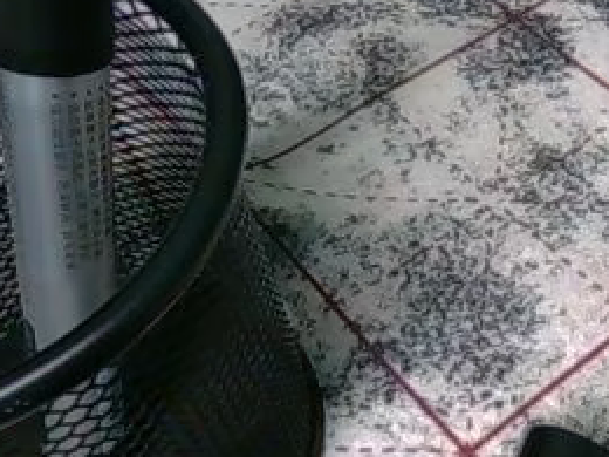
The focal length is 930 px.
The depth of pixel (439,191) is 235 mm.
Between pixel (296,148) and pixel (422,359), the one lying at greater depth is pixel (296,148).
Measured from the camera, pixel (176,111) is 167 mm away.
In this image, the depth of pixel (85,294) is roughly 161 mm.
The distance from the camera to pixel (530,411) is 194 mm.
